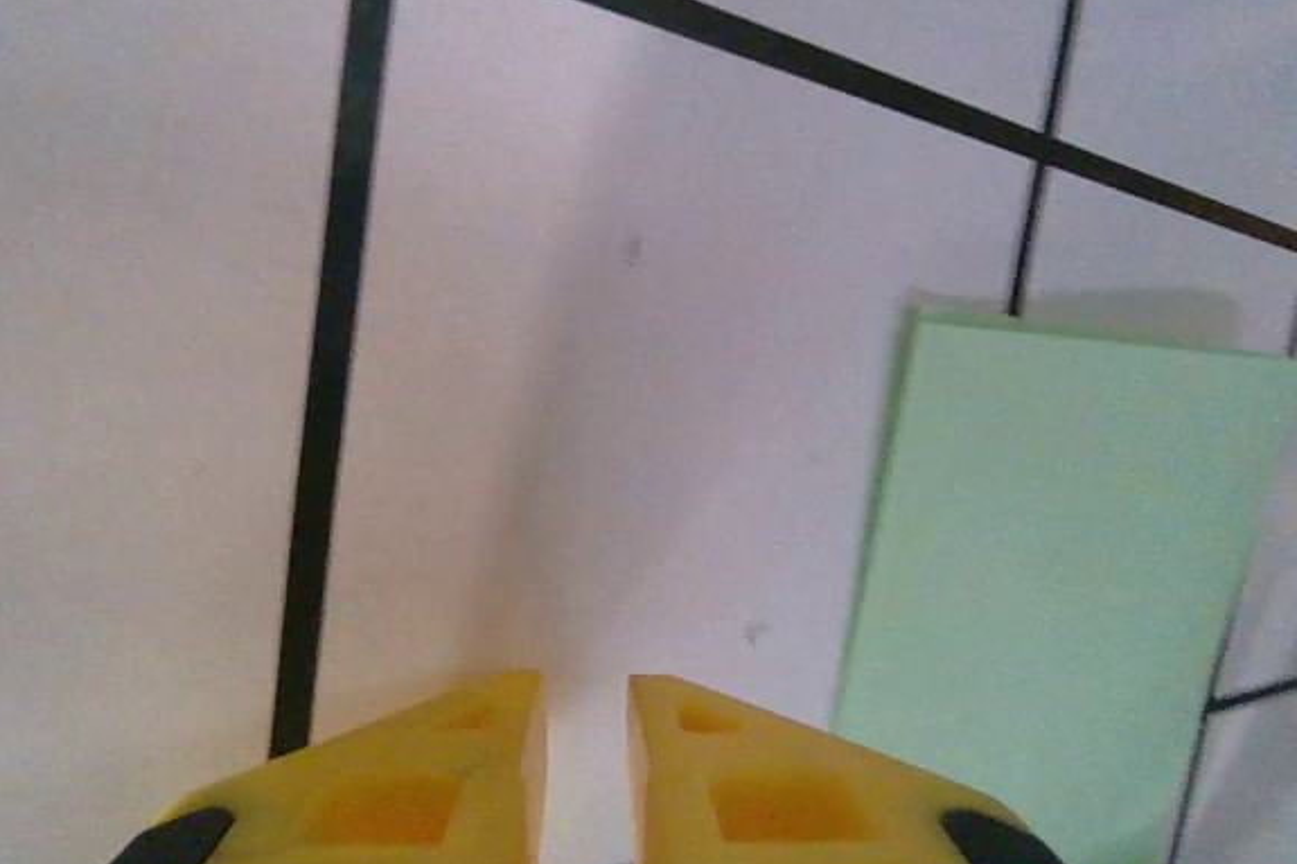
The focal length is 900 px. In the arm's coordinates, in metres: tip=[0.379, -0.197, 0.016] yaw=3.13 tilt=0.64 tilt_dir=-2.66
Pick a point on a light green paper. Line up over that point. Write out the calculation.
Light green paper: at (1074, 481)
Going straight down, the gripper lands at: (556, 693)
Offset right in the image ≈ 0.100 m
Offset up in the image ≈ 0.009 m
Image right, in the arm's axes = (cos(yaw), sin(yaw)) = (cos(3.13), sin(3.13)) = (-1.000, 0.012)
Image up, in the arm's axes = (-sin(yaw), cos(yaw)) = (-0.012, -1.000)
Move = offset right × image right + offset up × image up = 0.100 × (-1.000, 0.012) + 0.009 × (-0.012, -1.000) = (-0.100, -0.008) m
New position = tip + move = (0.379, -0.197) + (-0.100, -0.008) = (0.279, -0.205) m
Distance to move = √((-0.100)² + (-0.008)²) = 0.100 m
Lined up already (within 0.02 m)? 0.100 ≥ 0.02, so no
